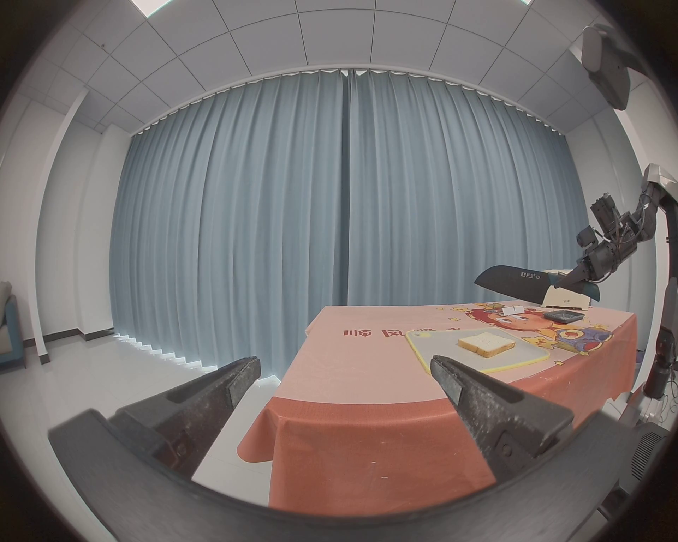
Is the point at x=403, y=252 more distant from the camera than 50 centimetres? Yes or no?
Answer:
Yes
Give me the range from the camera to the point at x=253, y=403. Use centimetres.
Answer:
I'd say 100.7 centimetres.
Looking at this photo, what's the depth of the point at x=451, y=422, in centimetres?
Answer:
Somewhere near 14.1 centimetres.
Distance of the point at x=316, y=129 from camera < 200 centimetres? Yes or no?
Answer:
Yes
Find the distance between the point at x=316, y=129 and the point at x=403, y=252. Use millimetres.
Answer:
Close to 1168 millimetres.
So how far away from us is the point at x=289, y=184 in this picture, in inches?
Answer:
It's 49.1 inches away.
